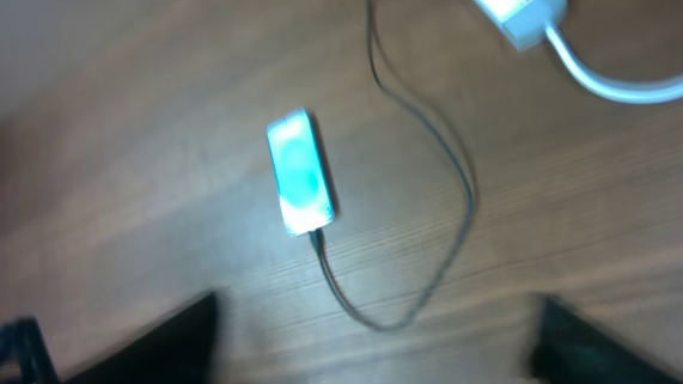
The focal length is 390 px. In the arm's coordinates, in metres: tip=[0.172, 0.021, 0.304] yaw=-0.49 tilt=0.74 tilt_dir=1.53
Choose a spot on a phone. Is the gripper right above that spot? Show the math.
Phone: pixel (306, 206)
Going straight down, the gripper lands at: (500, 270)
Offset right in the image ~ -0.224 m
Offset up in the image ~ 0.073 m
Image right, in the arm's axes = (cos(yaw), sin(yaw)) = (cos(-0.49), sin(-0.49)) = (0.882, -0.471)
Image up, in the arm's axes = (-sin(yaw), cos(yaw)) = (0.471, 0.882)
Move = offset right * image right + offset up * image up = -0.224 * (0.882, -0.471) + 0.073 * (0.471, 0.882) = (-0.163, 0.170) m
Goal = tip + move = (0.172, 0.021) + (-0.163, 0.170) = (0.009, 0.191) m
Distance to move = sqrt((-0.163)**2 + 0.170**2) = 0.236 m
Lined up (within 0.02 m)? 0.236 >= 0.02, so no
